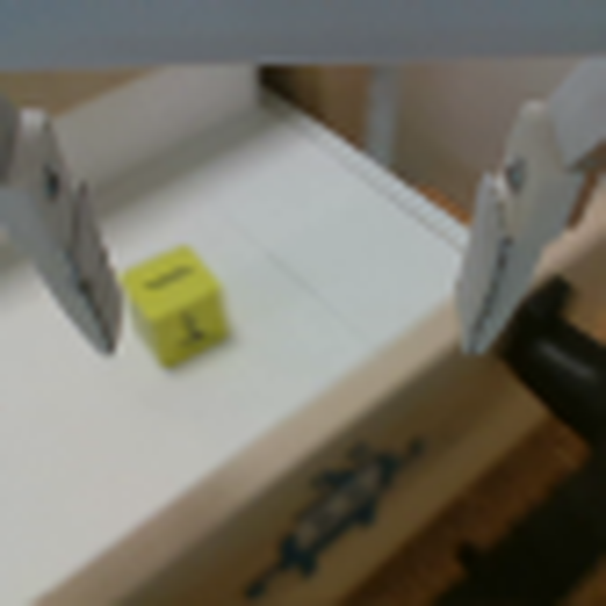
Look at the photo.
Question: What's the distance from my viewpoint to the spot seen at <566, 378> (cm)?
Answer: The spot seen at <566, 378> sits 27.8 cm from the camera.

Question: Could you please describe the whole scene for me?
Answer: A yellow block with dark markings rests on a white surface edged with light wood, between two pale gripper jaws. A dark blue design decorates the outer side of the wooden edge. Part of a black object is visible at the lower right.

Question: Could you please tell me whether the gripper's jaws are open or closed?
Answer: They are open.

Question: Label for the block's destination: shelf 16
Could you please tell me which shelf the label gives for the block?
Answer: Shelf 16

Question: From the viewpoint of this shot, is the spot at pixel <147, 429> under 58 cm away?
Answer: Yes.

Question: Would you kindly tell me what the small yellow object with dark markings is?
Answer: It is a yellow cube-shaped block with dark markings on its faces.

Question: How much distance separates the camera from the yellow cube seen at <176, 306> (cm)?
Answer: The camera sees the yellow cube seen at <176, 306> at a depth of 31.3 cm.

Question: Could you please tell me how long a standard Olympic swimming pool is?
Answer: 50 metres

